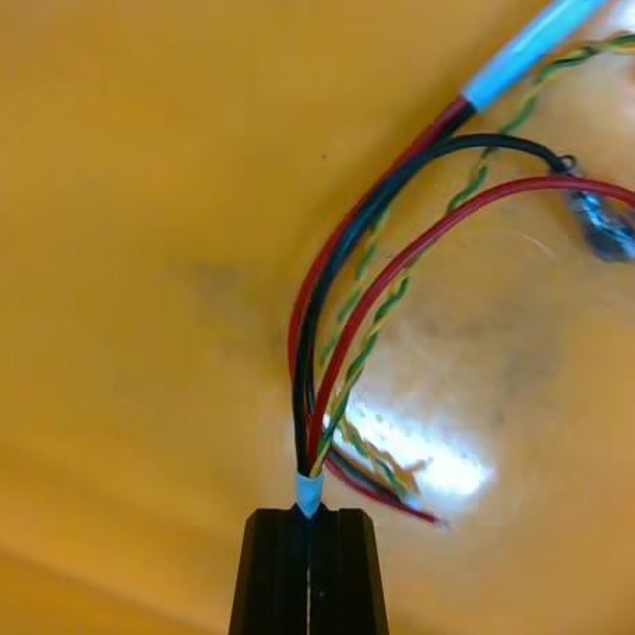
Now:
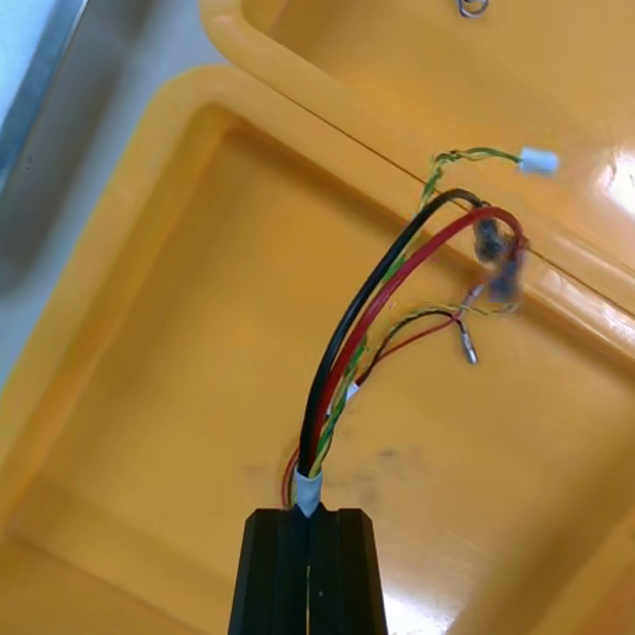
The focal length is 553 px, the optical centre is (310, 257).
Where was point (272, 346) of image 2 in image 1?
out of view
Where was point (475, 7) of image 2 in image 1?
out of view
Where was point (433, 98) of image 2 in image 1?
out of view
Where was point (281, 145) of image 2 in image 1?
out of view
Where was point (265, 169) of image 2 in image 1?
out of view
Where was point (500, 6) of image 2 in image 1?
out of view
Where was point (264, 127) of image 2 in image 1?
out of view
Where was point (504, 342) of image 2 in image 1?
out of view
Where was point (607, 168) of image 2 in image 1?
out of view
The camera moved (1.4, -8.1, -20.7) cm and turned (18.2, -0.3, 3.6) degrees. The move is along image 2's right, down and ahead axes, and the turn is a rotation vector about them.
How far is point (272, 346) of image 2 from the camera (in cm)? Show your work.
Same point in image 1: out of view, so can't triangulate
Estimated depth ~ 29.1 cm
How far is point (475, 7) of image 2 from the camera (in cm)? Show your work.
Same point in image 1: out of view, so can't triangulate
Estimated depth ~ 25.9 cm
